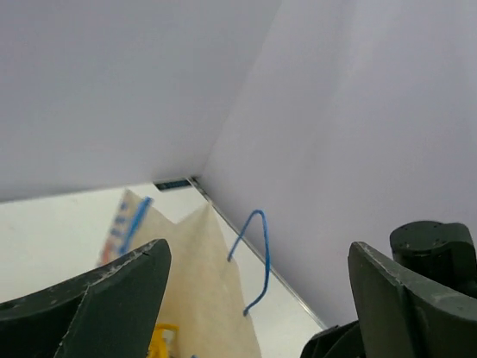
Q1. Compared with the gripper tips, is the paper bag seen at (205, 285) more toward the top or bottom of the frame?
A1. bottom

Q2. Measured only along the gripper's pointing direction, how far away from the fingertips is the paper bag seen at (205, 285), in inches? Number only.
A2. 5.3

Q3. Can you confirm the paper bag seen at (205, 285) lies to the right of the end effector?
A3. no

